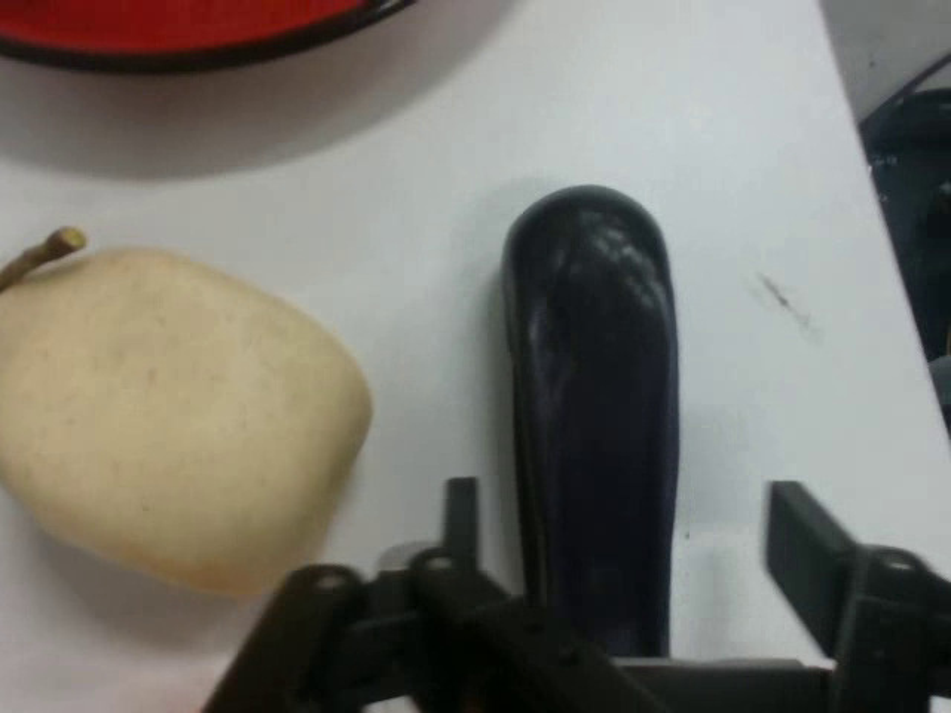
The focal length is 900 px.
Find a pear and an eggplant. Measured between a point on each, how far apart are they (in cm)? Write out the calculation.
Pear: pixel (171, 418), depth ≈ 17.9 cm
Eggplant: pixel (595, 431), depth ≈ 21.1 cm
Gap across the image ≈ 8.8 cm
Depth gap = 21.1 − 17.9 = 3.2 cm
Straight-line distance = √(gap across the image² + depth gap²) = √(8.8² + 3.2²) = 9.4 cm
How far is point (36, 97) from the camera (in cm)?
24.9
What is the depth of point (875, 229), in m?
0.242
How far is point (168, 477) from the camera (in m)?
0.176
